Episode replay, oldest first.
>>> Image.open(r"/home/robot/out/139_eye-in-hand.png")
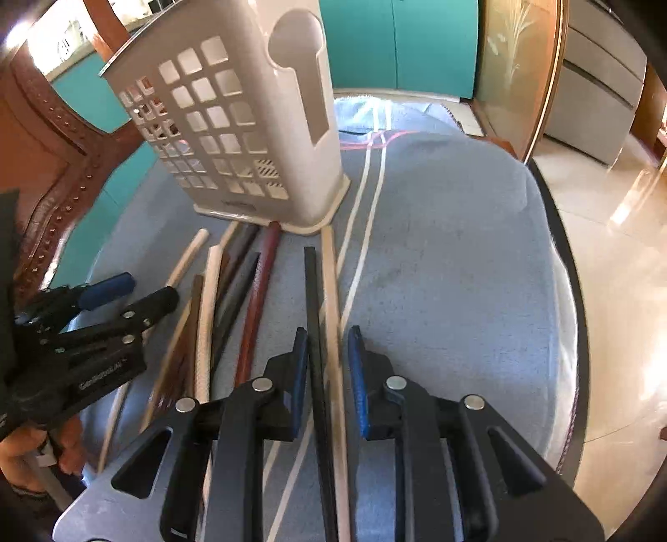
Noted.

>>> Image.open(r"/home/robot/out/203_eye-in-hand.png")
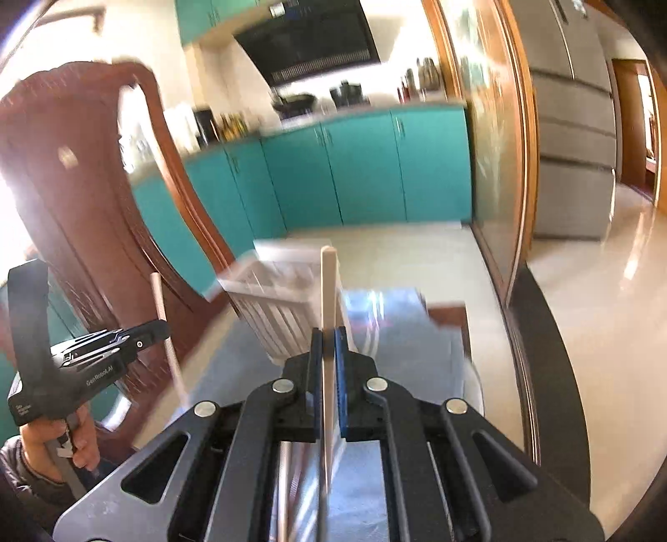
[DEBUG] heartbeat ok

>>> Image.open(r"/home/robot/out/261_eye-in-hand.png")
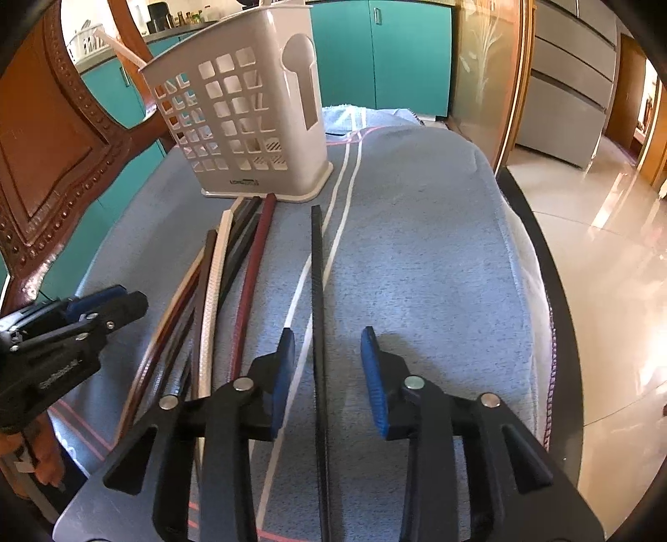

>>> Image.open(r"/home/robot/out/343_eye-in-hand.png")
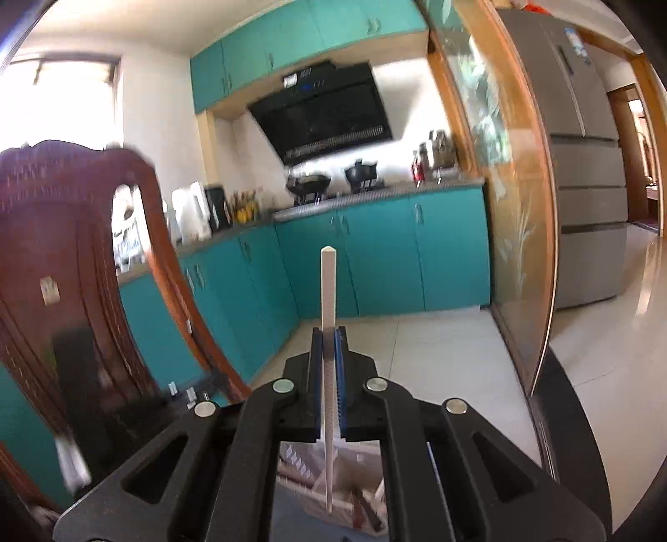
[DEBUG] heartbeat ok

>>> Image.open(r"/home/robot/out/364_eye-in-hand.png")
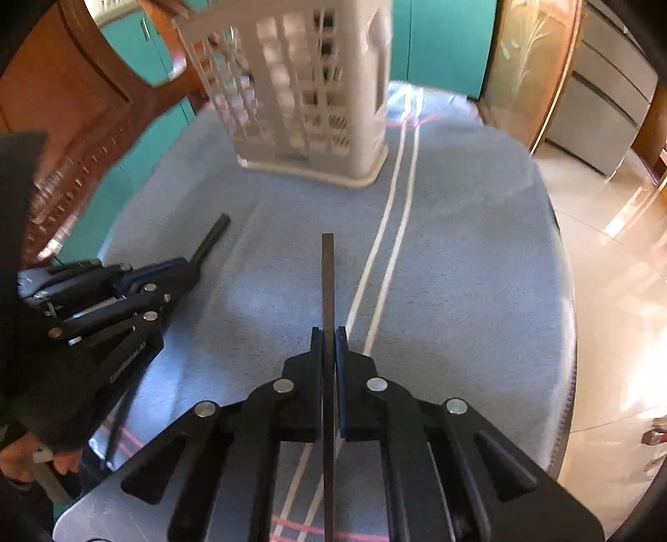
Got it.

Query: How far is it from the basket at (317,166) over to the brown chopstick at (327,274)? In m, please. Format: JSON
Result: {"estimate_m": 0.092}
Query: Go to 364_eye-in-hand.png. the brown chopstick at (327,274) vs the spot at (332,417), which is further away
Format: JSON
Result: {"estimate": "brown chopstick at (327,274)"}
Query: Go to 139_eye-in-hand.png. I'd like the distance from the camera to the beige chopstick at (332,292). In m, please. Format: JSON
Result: {"estimate_m": 0.142}
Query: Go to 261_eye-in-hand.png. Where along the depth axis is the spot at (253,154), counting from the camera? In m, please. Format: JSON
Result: {"estimate_m": 0.178}
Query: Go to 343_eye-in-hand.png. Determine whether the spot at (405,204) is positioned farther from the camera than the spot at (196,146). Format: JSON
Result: {"estimate": false}
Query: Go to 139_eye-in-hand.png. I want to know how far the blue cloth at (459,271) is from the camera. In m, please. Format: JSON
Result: {"estimate_m": 0.129}
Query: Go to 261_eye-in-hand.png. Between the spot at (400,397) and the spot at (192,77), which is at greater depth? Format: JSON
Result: {"estimate": "spot at (192,77)"}
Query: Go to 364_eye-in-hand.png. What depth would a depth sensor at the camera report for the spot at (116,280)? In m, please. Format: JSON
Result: {"estimate_m": 0.109}
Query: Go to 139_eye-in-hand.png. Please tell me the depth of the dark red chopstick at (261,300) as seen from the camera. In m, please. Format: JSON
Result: {"estimate_m": 0.145}
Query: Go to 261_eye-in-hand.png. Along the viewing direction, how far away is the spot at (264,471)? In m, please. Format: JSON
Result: {"estimate_m": 0.093}
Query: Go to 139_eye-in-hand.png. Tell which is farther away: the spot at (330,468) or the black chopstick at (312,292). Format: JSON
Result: {"estimate": "black chopstick at (312,292)"}
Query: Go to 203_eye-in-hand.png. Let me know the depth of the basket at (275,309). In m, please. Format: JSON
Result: {"estimate_m": 0.295}
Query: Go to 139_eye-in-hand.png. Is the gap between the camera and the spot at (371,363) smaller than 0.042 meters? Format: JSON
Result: {"estimate": false}
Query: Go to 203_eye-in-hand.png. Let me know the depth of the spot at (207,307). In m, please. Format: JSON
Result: {"estimate_m": 0.398}
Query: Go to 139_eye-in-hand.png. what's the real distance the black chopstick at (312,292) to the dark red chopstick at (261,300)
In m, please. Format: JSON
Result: {"estimate_m": 0.030}
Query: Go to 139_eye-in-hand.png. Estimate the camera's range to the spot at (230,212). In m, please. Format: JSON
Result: {"estimate_m": 0.183}
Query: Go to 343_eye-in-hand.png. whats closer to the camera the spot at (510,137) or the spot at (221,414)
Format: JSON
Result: {"estimate": "spot at (221,414)"}
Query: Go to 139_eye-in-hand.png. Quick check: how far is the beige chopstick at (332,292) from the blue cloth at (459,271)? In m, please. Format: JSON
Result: {"estimate_m": 0.072}
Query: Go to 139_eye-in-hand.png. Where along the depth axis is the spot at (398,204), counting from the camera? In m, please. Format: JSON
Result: {"estimate_m": 0.159}
